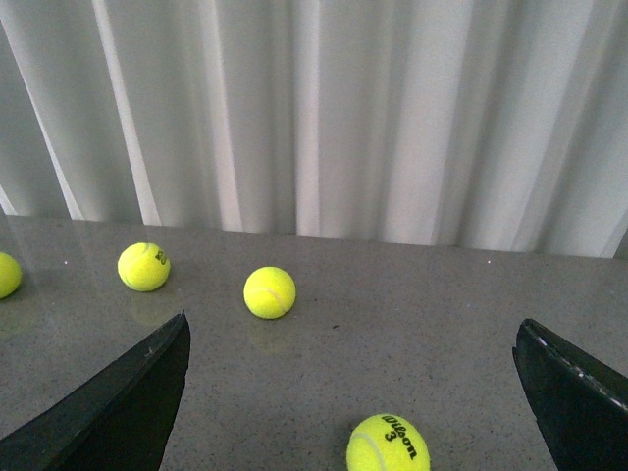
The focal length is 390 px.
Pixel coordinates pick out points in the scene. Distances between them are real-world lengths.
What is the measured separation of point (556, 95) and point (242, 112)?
0.462 m

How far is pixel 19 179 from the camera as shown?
2.386 feet

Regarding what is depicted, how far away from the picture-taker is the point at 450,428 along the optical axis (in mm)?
387

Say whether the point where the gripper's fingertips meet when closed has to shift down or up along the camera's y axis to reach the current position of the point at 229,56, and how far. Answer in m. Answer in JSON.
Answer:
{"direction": "up", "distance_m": 0.288}

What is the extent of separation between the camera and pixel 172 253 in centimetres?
65.7

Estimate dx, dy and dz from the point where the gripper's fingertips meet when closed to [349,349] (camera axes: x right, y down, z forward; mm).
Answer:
(35, 111, 376)

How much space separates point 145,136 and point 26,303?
0.303m

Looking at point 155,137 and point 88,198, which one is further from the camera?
point 88,198

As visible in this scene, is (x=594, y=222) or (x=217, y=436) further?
(x=594, y=222)

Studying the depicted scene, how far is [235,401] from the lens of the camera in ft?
1.340

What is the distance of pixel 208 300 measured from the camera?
0.551 meters

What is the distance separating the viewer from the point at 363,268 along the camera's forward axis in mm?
634

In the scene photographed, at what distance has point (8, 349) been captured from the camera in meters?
0.464

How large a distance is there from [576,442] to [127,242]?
71.3 cm

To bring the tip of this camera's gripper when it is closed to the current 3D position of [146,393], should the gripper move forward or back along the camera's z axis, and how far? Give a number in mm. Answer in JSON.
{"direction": "back", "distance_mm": 21}

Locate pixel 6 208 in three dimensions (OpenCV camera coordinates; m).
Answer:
(-0.601, -0.062, 0.754)

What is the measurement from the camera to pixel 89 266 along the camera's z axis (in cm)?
61.6

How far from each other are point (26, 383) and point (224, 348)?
0.213m

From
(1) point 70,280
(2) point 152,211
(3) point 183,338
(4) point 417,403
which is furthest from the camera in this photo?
(2) point 152,211

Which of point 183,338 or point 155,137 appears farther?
point 155,137

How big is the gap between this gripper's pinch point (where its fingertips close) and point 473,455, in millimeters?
348

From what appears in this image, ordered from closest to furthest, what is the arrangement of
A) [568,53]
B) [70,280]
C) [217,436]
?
[217,436] → [568,53] → [70,280]

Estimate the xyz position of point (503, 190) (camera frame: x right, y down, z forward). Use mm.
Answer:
(315, -82, 648)

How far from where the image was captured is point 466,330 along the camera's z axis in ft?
1.680

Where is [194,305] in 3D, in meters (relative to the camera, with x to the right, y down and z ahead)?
(-0.166, 0.091, 0.542)

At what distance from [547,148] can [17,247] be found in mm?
879

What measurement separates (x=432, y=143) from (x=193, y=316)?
0.436 metres
